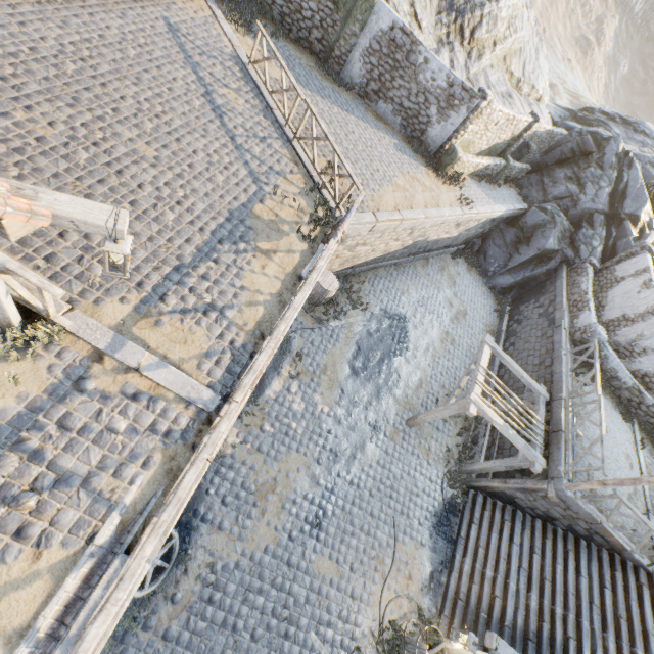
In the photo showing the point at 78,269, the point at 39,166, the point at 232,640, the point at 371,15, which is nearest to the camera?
the point at 78,269

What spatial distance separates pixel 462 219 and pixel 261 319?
39.5 ft

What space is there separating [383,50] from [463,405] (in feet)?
47.2

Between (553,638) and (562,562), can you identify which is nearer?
(553,638)

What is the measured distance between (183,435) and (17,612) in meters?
2.50

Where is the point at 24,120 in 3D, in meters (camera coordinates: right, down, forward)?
(-5.99, -4.09, 6.47)

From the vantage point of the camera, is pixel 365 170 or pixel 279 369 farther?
pixel 365 170

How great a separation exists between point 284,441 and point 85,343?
5880 millimetres

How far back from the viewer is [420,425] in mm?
12344

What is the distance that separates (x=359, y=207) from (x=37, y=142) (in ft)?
26.6

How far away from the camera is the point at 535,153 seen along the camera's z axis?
21672 millimetres

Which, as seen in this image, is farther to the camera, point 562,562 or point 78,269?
point 562,562

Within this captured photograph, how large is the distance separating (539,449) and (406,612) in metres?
6.17

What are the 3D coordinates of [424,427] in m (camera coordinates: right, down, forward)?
(3.70, 3.82, 12.40)

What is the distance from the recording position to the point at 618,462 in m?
11.8

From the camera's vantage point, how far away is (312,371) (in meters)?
11.1

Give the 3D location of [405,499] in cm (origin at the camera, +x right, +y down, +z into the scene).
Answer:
(254, 559, 1062)

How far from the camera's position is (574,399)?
12.3 m

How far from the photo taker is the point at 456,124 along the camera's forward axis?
1445cm

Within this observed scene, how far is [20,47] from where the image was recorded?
7.20 m

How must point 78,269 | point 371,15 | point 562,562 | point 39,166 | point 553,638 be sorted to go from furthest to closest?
1. point 371,15
2. point 562,562
3. point 553,638
4. point 39,166
5. point 78,269

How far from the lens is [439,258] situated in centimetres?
1867

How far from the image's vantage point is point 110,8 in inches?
364
